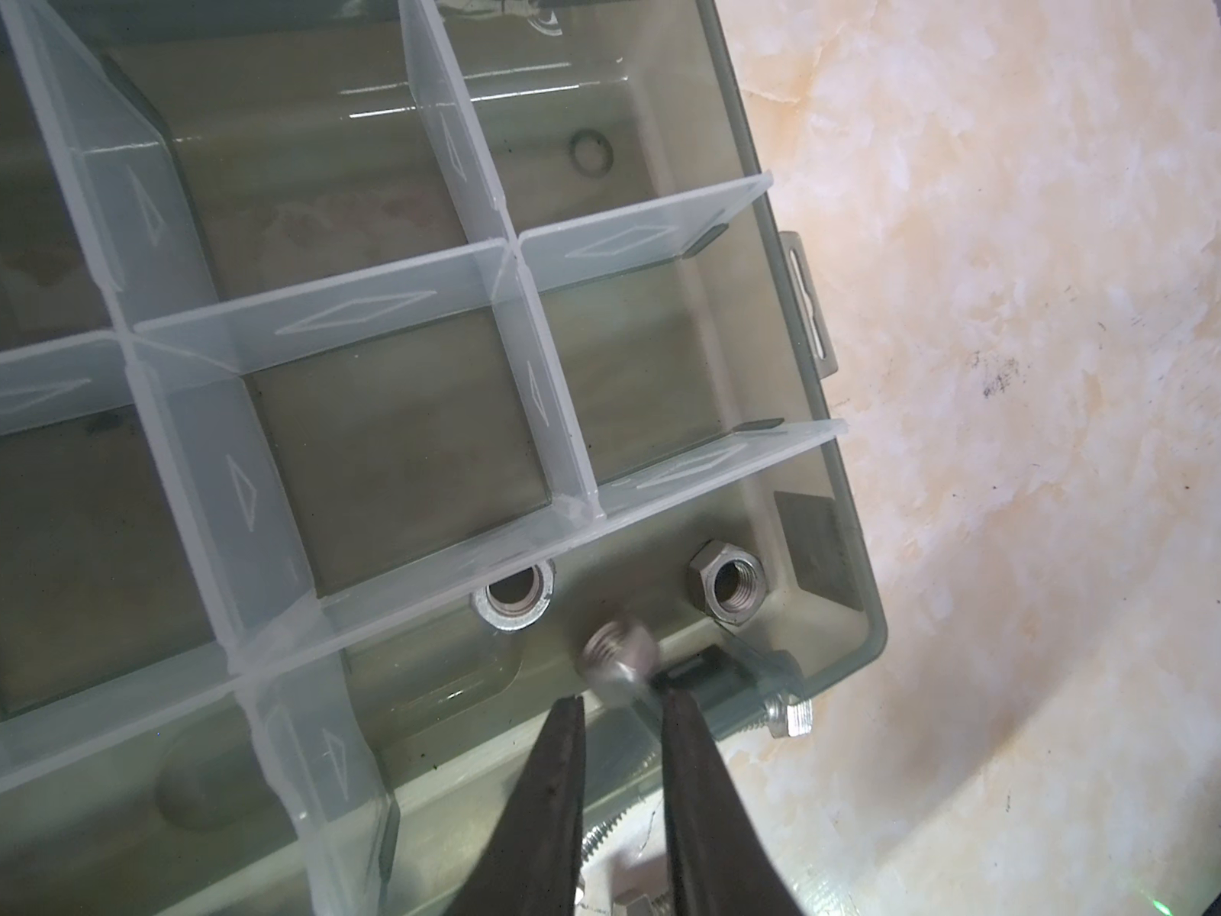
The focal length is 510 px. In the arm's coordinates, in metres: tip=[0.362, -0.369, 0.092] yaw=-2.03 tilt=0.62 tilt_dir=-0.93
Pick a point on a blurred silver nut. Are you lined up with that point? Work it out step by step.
Blurred silver nut: at (619, 651)
Going straight down, the gripper lands at: (545, 630)
Offset right in the image ~ 0.023 m
Offset up in the image ~ -0.006 m
Image right, in the arm's axes = (cos(yaw), sin(yaw)) = (cos(-2.03), sin(-2.03)) = (-0.443, -0.896)
Image up, in the arm's axes = (-sin(yaw), cos(yaw)) = (0.896, -0.443)
Move = offset right * image right + offset up * image up = 0.023 * (-0.443, -0.896) + (-0.006) * (0.896, -0.443) = (-0.016, -0.018) m
New position = tip + move = (0.362, -0.369) + (-0.016, -0.018) = (0.346, -0.387) m
Distance to move = sqrt((-0.016)**2 + (-0.018)**2) = 0.024 m
Lined up (within 0.02 m)? 0.024 >= 0.02, so no
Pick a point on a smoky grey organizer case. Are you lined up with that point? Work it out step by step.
Smoky grey organizer case: at (841, 514)
Going straight down, the gripper lands at: (545, 630)
Offset right in the image ~ 0.080 m
Offset up in the image ~ 0.035 m
Image right, in the arm's axes = (cos(yaw), sin(yaw)) = (cos(-2.03), sin(-2.03)) = (-0.443, -0.896)
Image up, in the arm's axes = (-sin(yaw), cos(yaw)) = (0.896, -0.443)
Move = offset right * image right + offset up * image up = 0.080 * (-0.443, -0.896) + 0.035 * (0.896, -0.443) = (-0.004, -0.087) m
New position = tip + move = (0.362, -0.369) + (-0.004, -0.087) = (0.358, -0.456) m
Distance to move = sqrt((-0.004)**2 + (-0.087)**2) = 0.087 m
Lined up (within 0.02 m)? 0.087 >= 0.02, so no
